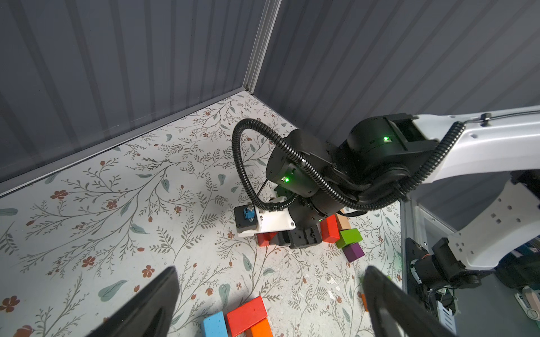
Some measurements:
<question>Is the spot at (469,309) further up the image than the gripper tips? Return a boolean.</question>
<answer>False</answer>
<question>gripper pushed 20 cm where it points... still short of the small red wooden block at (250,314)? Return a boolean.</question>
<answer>False</answer>
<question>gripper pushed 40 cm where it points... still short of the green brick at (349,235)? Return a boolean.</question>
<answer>False</answer>
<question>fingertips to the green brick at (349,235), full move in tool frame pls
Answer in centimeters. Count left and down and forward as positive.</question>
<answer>[-19, 25, 27]</answer>
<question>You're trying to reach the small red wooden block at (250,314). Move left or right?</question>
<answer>left</answer>
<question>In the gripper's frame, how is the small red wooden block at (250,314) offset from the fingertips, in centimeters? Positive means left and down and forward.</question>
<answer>[3, 22, 10]</answer>
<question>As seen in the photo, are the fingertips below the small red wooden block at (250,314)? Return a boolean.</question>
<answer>False</answer>
